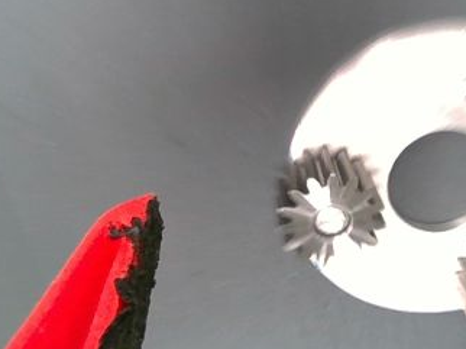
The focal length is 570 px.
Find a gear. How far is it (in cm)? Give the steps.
Position in the image: (333, 206)
Edge pixels: (277, 214), (378, 195)
Size in the image = √((378 − 277)² + (214 − 195)²) = 103 px
Physical size ≈ 4.7 cm
Distance from the camera = focal length × physical size / size in the image = 570 × 4.7 / 103 = 26.0 cm
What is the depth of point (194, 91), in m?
0.24
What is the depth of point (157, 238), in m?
0.09
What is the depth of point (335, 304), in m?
0.28
